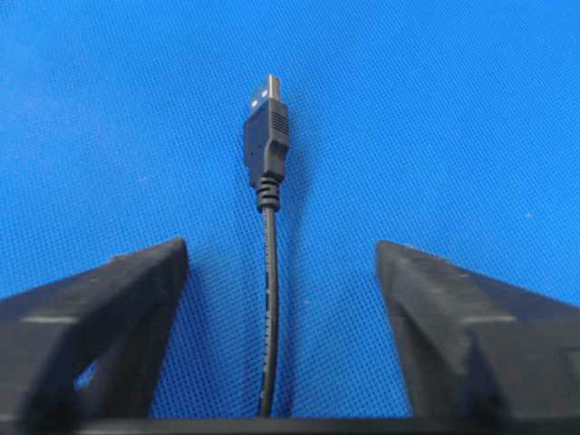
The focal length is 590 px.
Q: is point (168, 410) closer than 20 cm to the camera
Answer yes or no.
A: Yes
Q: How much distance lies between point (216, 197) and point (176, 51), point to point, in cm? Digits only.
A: 6.2
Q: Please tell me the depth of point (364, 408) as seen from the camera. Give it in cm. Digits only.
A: 15.5
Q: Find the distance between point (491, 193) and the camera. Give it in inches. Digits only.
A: 7.4
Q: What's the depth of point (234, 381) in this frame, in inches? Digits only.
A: 6.1
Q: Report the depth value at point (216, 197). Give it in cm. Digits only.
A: 18.2
